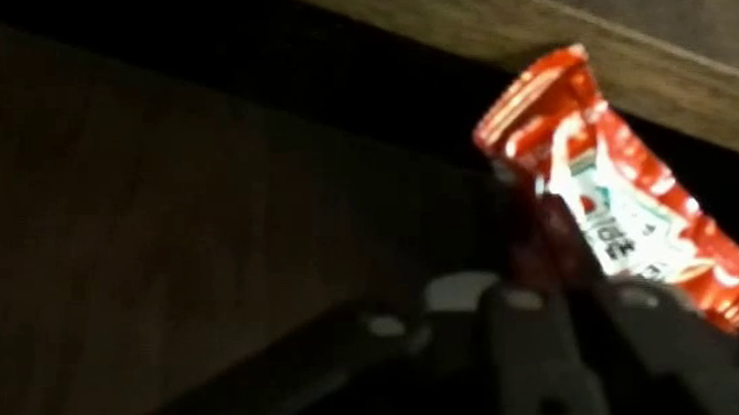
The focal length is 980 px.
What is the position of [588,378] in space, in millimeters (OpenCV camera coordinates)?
(23, 18, 105)

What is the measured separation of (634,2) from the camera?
166 mm

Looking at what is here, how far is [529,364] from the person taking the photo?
0.107 metres

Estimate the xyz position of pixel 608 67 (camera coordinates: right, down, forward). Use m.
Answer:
(0.041, -0.024, 0.169)

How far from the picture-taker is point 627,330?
12.1 cm

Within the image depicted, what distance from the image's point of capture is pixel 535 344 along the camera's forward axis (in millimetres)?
115

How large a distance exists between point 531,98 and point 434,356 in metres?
0.053

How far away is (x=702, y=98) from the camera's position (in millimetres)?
174

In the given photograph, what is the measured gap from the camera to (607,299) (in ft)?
0.425

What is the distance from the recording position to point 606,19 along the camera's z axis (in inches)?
6.34

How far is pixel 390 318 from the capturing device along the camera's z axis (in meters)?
0.119
